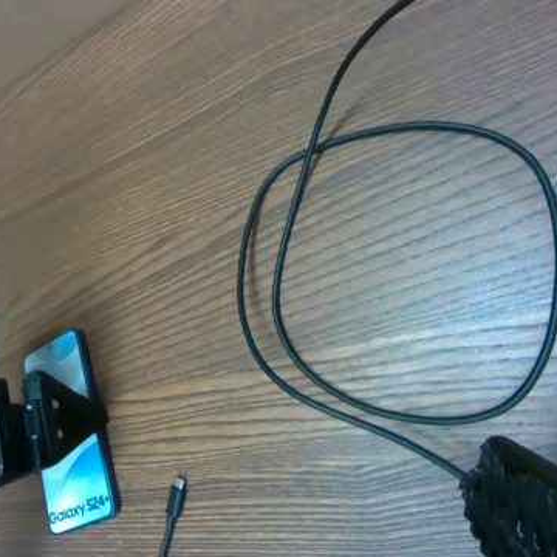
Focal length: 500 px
Query: Could you estimate how far the phone seen at <79, 478> is from the fingertips of the gripper? Use millimetres.
Result: 355
